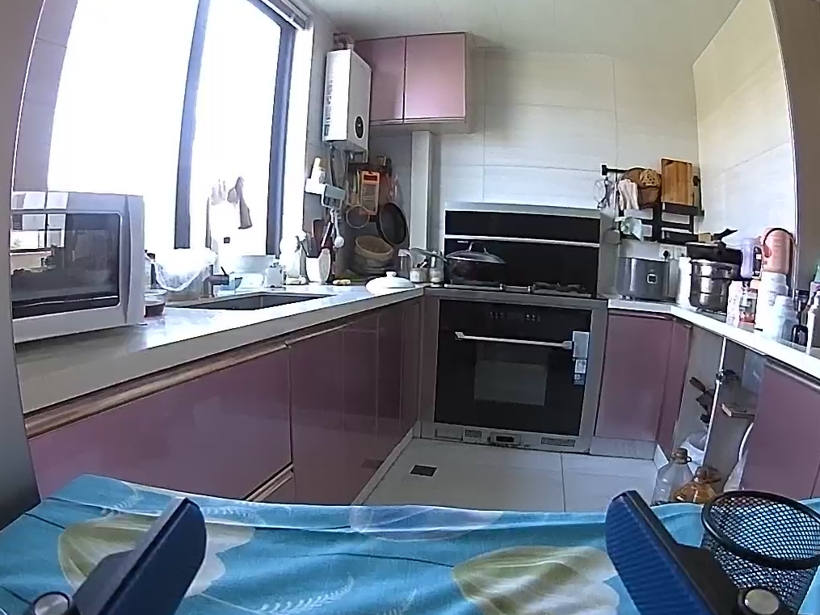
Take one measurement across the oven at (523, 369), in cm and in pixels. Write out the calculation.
Real size ≈ 89.1 cm
Edges: (426, 362), (599, 376)
Apparent size = √((599 - 426)² + (376 - 362)²) = 174 px
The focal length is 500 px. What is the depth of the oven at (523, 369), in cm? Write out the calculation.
Distance from the camera = focal length × real size / apparent size = 500 × 89.1 / 174 = 256.0 cm
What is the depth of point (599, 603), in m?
0.308
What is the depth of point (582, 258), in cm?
268.2
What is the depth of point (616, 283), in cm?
268.3
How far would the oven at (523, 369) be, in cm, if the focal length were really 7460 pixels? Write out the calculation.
Distance from the camera = focal length × real size / apparent size = 7460 × 89.1 / 174 = 3820.0 cm
